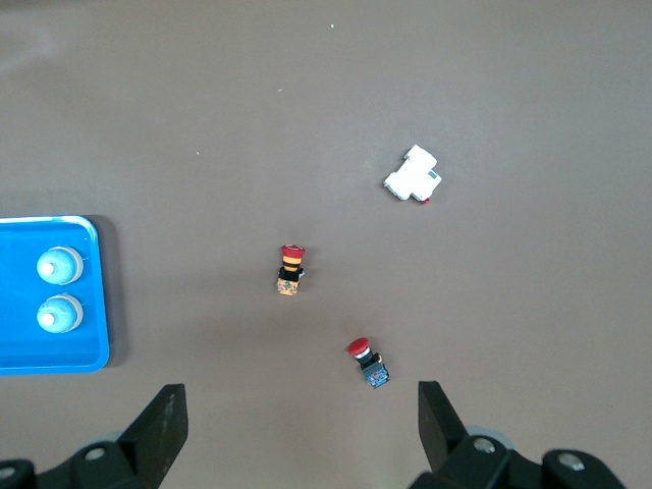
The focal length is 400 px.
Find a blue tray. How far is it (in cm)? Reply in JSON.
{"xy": [31, 350], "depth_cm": 68.3}
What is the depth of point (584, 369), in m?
0.662
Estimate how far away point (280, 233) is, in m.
0.653
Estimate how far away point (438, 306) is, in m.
0.658
